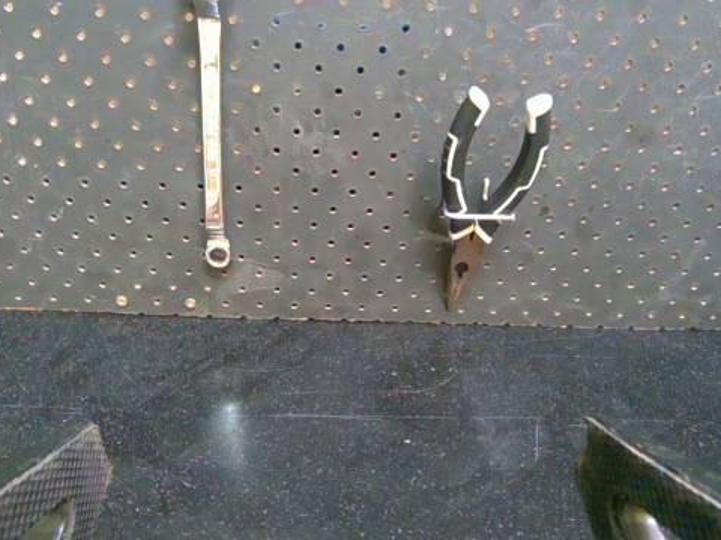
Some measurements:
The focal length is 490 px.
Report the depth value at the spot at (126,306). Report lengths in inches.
That's 14.5 in.
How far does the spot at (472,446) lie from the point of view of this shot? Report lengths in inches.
11.5 in, roughly.
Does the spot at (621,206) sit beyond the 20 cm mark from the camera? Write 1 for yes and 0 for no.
1
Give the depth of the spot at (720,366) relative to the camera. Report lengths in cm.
Close to 38.1 cm.
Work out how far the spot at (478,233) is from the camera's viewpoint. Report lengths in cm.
Roughly 32.8 cm from the viewpoint.
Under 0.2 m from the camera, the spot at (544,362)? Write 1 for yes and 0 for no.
0
